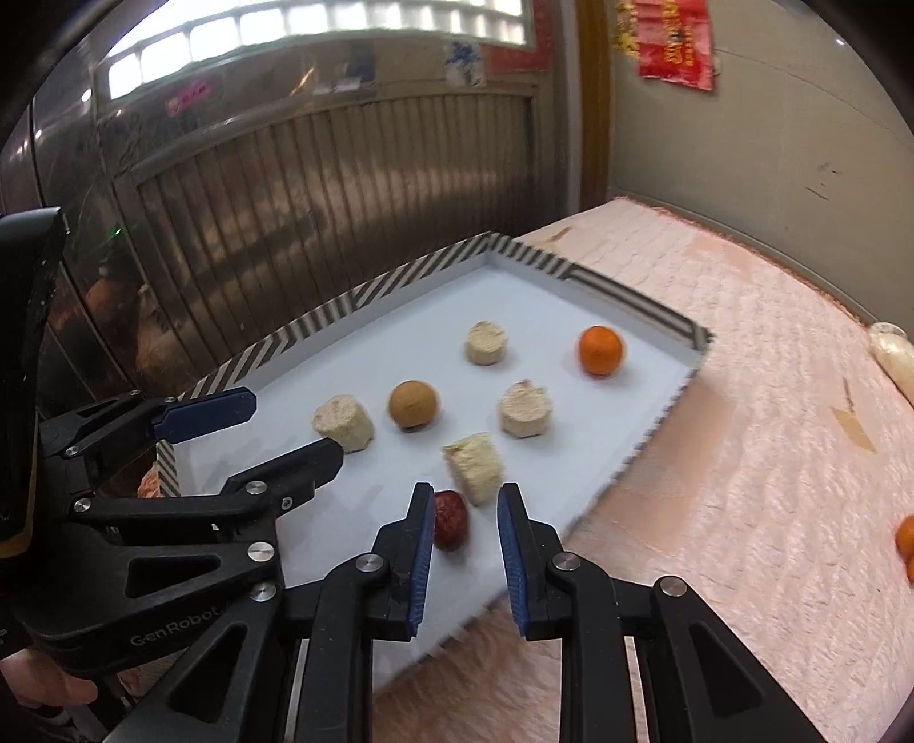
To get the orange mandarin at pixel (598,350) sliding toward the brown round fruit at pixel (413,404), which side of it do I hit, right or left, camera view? right
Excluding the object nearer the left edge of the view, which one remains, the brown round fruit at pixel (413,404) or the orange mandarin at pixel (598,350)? the orange mandarin
